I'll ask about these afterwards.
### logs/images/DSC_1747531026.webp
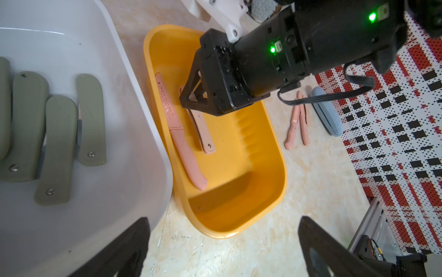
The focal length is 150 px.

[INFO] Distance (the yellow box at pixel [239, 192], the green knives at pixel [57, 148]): 8.8 inches
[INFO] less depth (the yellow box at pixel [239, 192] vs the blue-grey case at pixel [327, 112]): The yellow box
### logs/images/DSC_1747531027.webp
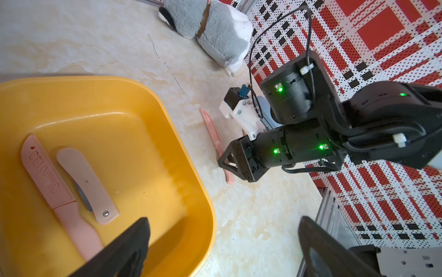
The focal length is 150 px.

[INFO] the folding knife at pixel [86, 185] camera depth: 7.4 inches
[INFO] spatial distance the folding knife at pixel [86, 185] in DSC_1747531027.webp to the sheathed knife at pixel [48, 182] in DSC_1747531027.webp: 1.3 inches
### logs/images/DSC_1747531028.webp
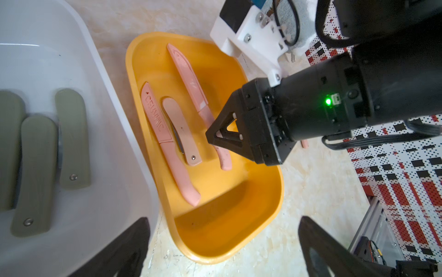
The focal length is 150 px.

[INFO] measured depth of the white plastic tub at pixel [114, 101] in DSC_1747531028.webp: 5.4 inches
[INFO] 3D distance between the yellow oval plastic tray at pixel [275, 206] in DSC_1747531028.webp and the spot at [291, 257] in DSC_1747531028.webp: 5.4 inches
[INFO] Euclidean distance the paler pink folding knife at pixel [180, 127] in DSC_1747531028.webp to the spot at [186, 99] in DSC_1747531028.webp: 1.9 inches
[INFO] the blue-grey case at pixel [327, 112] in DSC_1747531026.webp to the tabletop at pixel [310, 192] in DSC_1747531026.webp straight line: 9.6 inches
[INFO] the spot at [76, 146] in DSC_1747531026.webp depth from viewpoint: 6.3 inches
